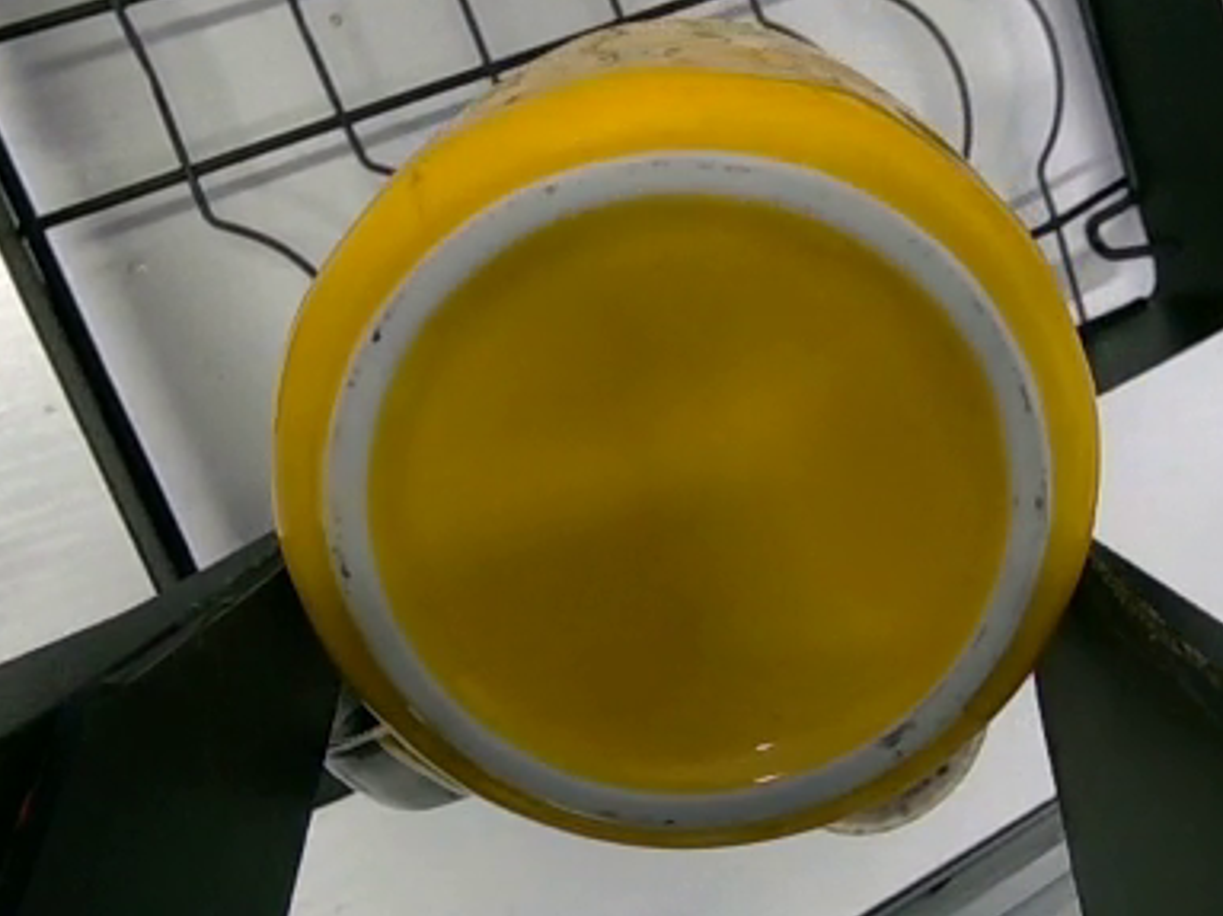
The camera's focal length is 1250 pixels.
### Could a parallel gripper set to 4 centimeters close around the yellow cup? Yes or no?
no

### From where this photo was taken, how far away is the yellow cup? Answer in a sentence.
I'd estimate 11.7 centimeters.

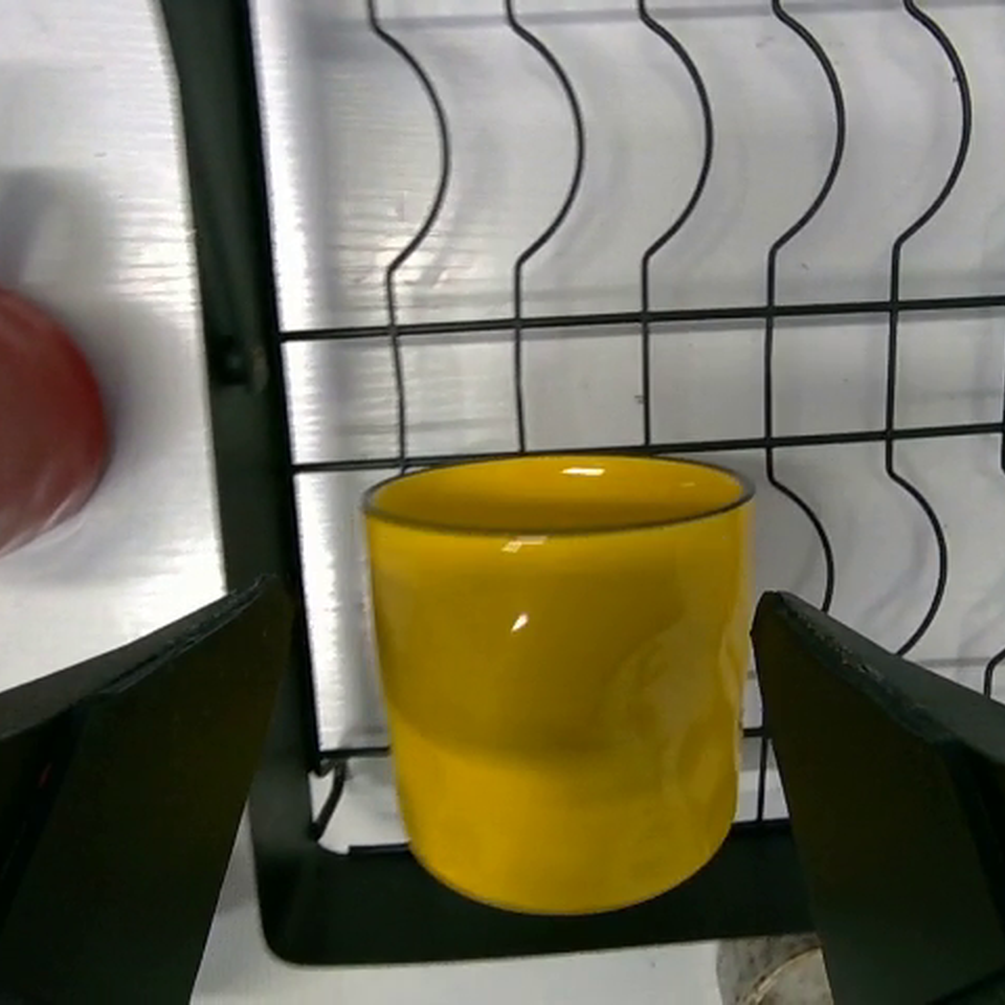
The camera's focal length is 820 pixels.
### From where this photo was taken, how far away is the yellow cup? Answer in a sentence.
I'd estimate 14.9 centimeters.

